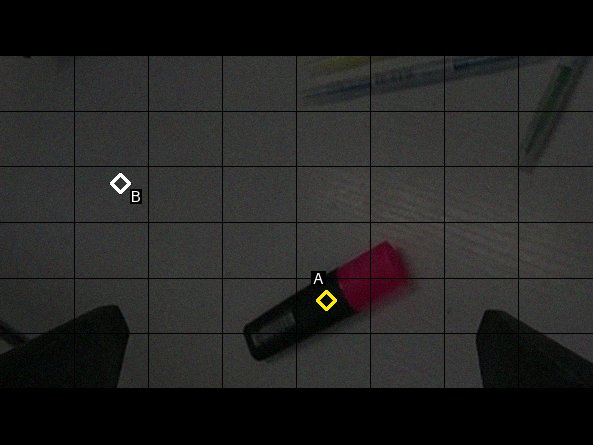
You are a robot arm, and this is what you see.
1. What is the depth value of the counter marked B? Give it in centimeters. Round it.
45
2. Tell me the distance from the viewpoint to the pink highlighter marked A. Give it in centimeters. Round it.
34
